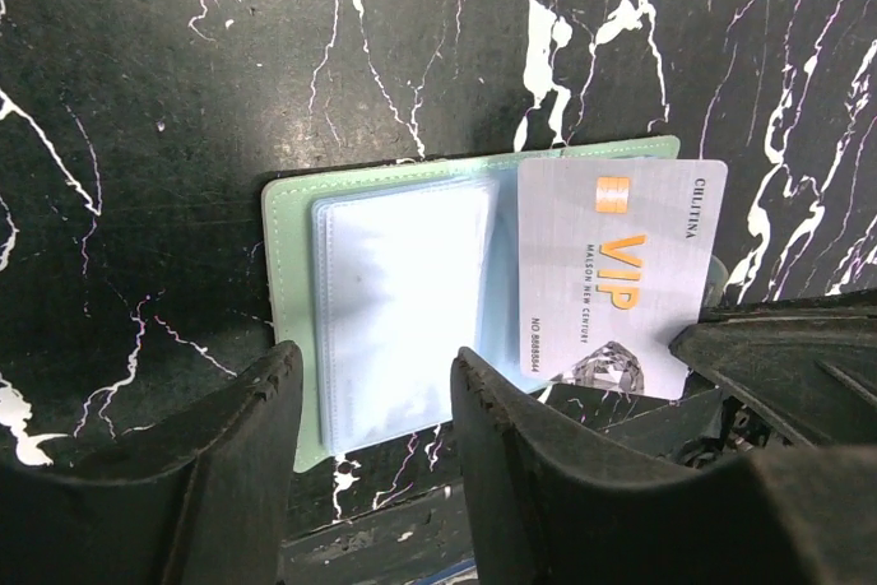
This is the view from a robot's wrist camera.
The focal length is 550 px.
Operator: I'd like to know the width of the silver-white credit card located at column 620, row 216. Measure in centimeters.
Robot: about 5.3 cm
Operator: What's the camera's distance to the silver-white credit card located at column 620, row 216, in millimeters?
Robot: about 157 mm
